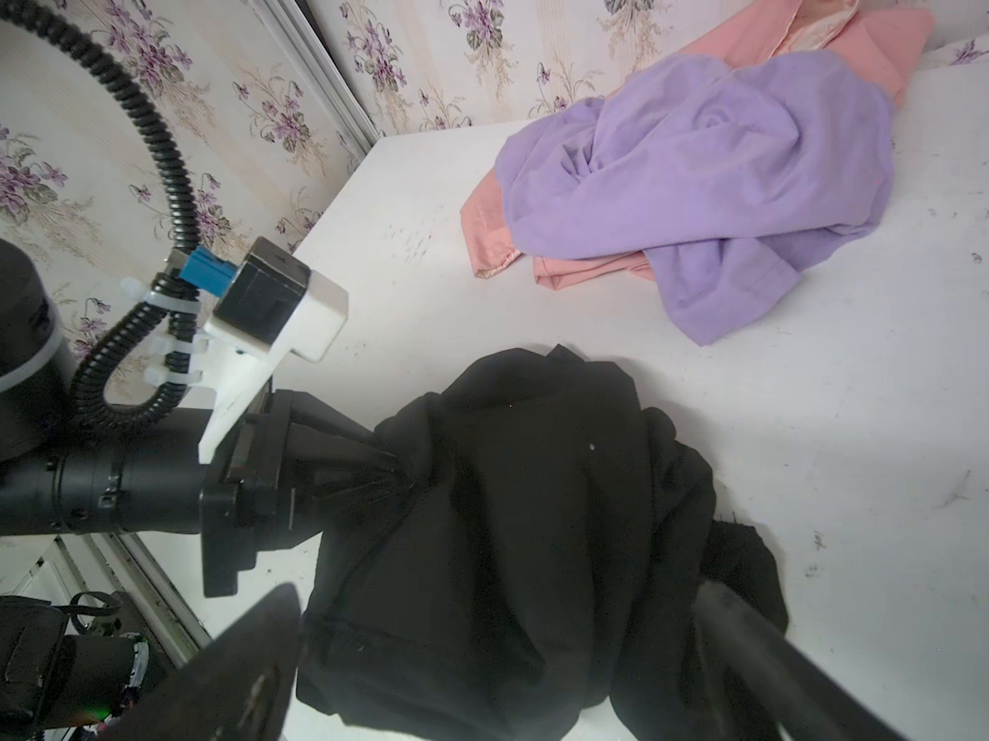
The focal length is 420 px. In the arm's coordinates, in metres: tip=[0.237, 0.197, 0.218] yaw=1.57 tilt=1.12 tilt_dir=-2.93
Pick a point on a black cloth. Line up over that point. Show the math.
Black cloth: at (500, 600)
Going straight down, the gripper lands at: (615, 643)
Gap right in the picture ≈ -0.053 m
Gap up in the picture ≈ 0.018 m
Picture right, in the arm's axes = (cos(yaw), sin(yaw)) = (cos(1.57), sin(1.57)) = (0.001, 1.000)
Picture up, in the arm's axes = (-sin(yaw), cos(yaw)) = (-1.000, 0.001)
Move = gap right * picture right + gap up * picture up = -0.053 * (0.001, 1.000) + 0.018 * (-1.000, 0.001) = (-0.018, -0.053) m
Target = tip + move = (0.237, 0.197) + (-0.018, -0.053) = (0.219, 0.144) m
Distance to move = sqrt((-0.018)^2 + (-0.053)^2) = 0.056 m
Already lined up (within 0.02 m)? 0.056 >= 0.02, so no
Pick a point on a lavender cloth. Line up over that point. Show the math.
Lavender cloth: at (727, 171)
Going straight down, the gripper lands at: (615, 643)
Gap right in the picture ≈ 0.131 m
Gap up in the picture ≈ 0.258 m
Picture right, in the arm's axes = (cos(yaw), sin(yaw)) = (cos(1.57), sin(1.57)) = (0.001, 1.000)
Picture up, in the arm's axes = (-sin(yaw), cos(yaw)) = (-1.000, 0.001)
Move = gap right * picture right + gap up * picture up = 0.131 * (0.001, 1.000) + 0.258 * (-1.000, 0.001) = (-0.258, 0.131) m
Target = tip + move = (0.237, 0.197) + (-0.258, 0.131) = (-0.021, 0.328) m
Distance to move = sqrt((-0.258)^2 + 0.131^2) = 0.289 m
Already lined up (within 0.02 m)? 0.289 >= 0.02, so no
